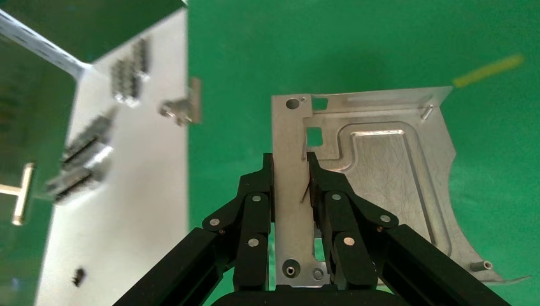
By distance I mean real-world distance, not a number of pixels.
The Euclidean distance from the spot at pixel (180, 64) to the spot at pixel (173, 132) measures 0.171 metres.
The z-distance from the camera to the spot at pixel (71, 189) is 0.601 metres.
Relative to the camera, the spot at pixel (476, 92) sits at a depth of 0.247 metres.
